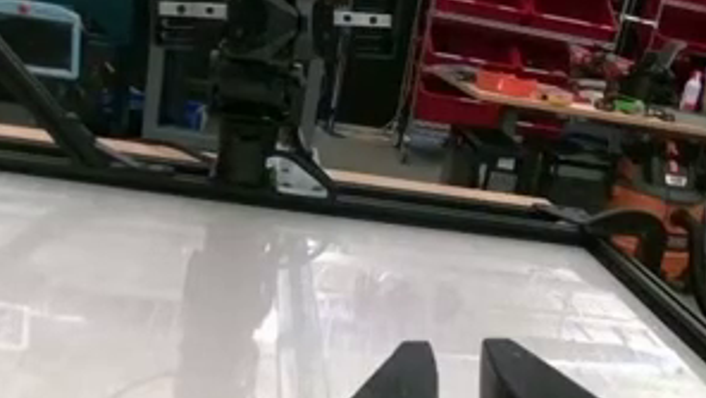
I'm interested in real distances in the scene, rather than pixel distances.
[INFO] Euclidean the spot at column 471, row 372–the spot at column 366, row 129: 326.7 cm
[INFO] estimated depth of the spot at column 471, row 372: 49.6 cm
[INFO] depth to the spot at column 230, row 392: 42.8 cm
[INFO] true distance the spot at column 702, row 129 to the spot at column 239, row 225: 276.5 cm
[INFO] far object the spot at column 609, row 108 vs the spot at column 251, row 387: the spot at column 609, row 108
